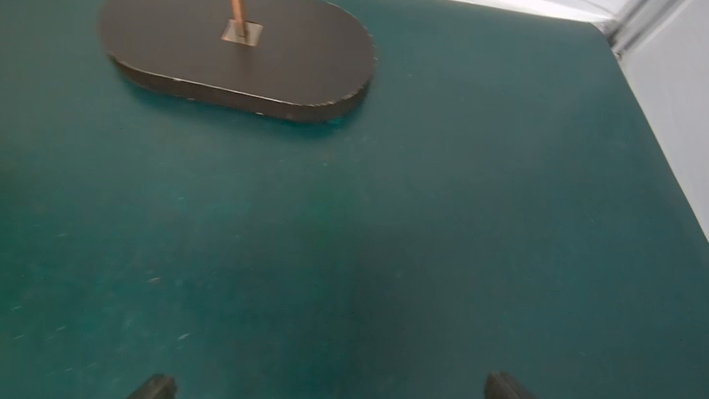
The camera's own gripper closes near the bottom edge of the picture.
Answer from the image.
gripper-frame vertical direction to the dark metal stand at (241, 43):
Up
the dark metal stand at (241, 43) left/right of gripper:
Left
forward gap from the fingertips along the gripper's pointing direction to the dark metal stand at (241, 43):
9 inches
